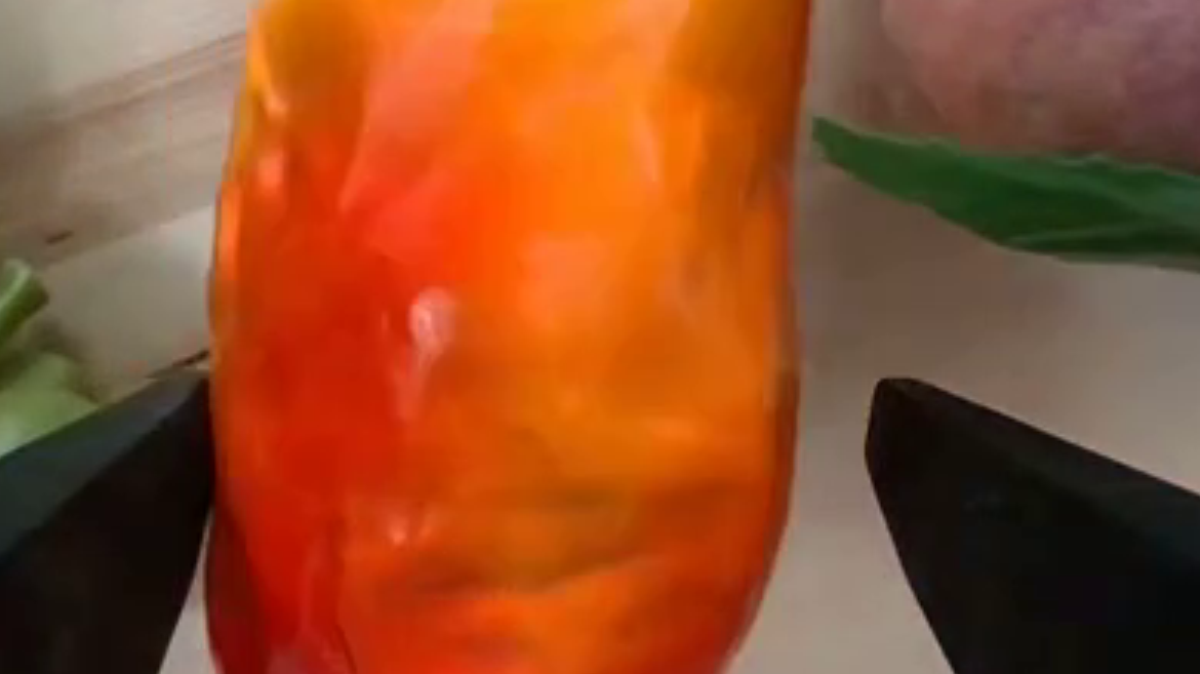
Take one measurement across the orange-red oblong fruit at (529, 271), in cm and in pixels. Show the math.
True size: about 5.1 cm
Endpoints: (214, 259), (789, 282)
Size in pixels = sqrt((789 - 214)^2 + (282 - 259)^2) = 575 px
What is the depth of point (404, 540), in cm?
8.0
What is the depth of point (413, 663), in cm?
8.1
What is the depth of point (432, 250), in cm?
7.8
